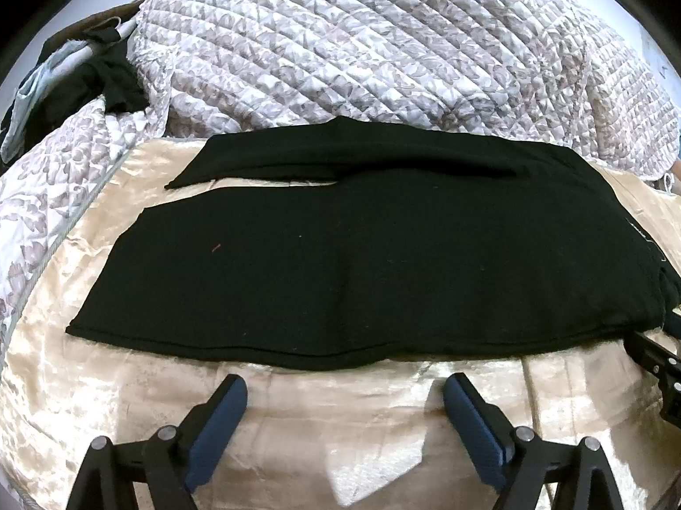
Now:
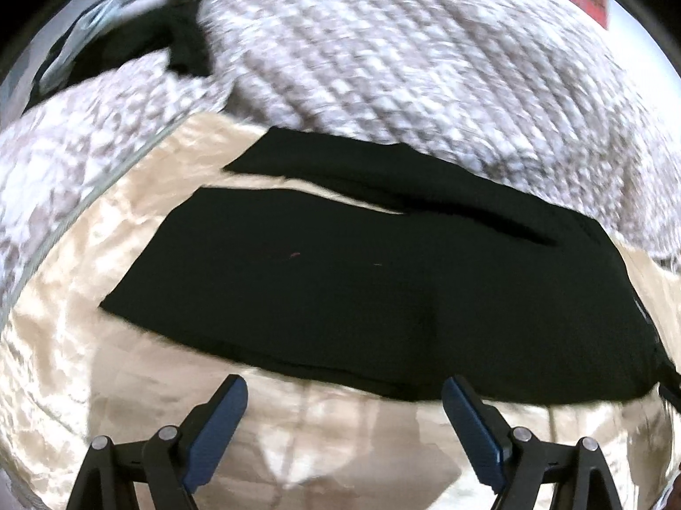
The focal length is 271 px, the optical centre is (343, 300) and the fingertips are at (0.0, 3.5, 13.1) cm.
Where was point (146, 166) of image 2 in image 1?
[99, 204]
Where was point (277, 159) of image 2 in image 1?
[215, 164]
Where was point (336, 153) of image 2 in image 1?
[272, 143]
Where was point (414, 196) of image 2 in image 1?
[345, 162]
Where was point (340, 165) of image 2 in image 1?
[273, 152]
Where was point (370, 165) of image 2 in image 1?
[300, 144]
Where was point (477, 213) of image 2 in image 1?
[420, 162]
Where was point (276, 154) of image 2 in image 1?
[214, 160]
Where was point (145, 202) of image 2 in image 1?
[100, 236]
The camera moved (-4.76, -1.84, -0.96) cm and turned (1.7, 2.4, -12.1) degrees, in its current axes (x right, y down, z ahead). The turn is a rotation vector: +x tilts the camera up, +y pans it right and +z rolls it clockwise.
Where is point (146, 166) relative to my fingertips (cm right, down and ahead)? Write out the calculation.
Match in image 1: (99, 204)
Lens distortion: too large to triangulate
Estimated depth ≈ 18.9 cm
Right of the camera ≈ -19.3 cm
Down from the camera ≈ -13.1 cm
From the fingertips = (right, down, depth) - fingertips = (-19.3, -13.1, 18.9) - (0.0, 3.5, 13.1) = (-19.3, -16.6, 5.8) cm
Is that point where the fingertips would close? no
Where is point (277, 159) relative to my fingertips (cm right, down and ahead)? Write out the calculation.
Match in image 1: (215, 164)
Lens distortion: too large to triangulate
Estimated depth ≈ 24.1 cm
Right of the camera ≈ -6.6 cm
Down from the camera ≈ -14.2 cm
From the fingertips = (right, down, depth) - fingertips = (-6.6, -14.2, 24.1) - (0.0, 3.5, 13.1) = (-6.6, -17.7, 11.0) cm
Is that point where the fingertips would close? no
